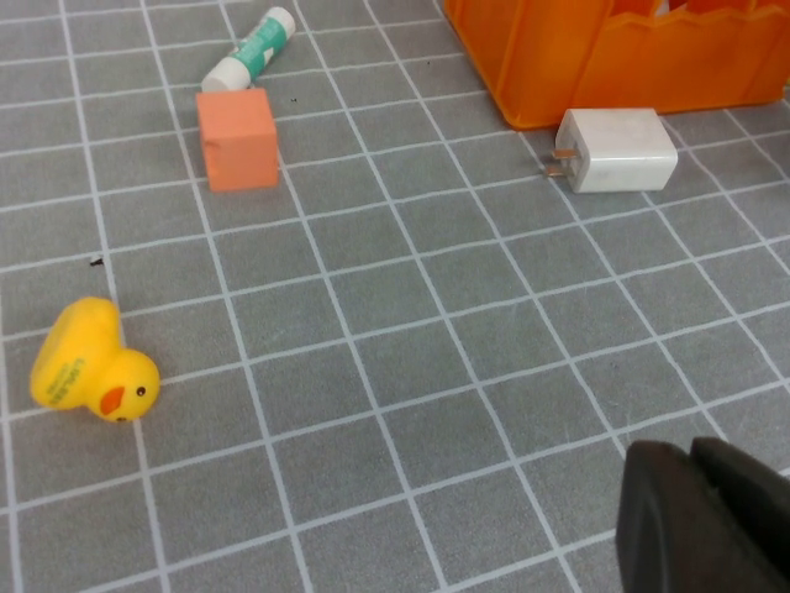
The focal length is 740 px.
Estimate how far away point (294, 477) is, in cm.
30.6
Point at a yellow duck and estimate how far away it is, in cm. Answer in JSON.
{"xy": [83, 367], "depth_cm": 28.5}
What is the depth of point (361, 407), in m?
0.329
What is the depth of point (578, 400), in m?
0.344
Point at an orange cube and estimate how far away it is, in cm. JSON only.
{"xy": [237, 122], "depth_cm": 37.7}
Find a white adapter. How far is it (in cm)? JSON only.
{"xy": [610, 148], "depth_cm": 41.6}
